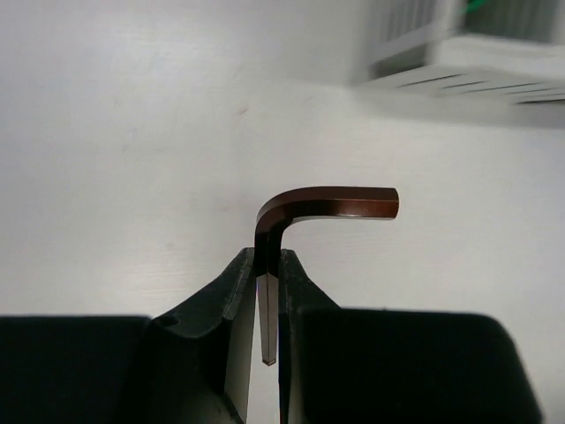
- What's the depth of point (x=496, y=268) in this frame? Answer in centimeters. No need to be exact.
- Roughly 41 centimeters
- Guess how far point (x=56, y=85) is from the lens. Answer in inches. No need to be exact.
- Roughly 11 inches
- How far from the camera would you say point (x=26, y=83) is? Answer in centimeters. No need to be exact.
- Roughly 27 centimeters
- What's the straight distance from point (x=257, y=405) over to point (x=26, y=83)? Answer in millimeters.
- Roughly 379 millimeters
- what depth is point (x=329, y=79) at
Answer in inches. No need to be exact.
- Roughly 13 inches
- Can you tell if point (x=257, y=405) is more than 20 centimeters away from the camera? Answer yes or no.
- Yes
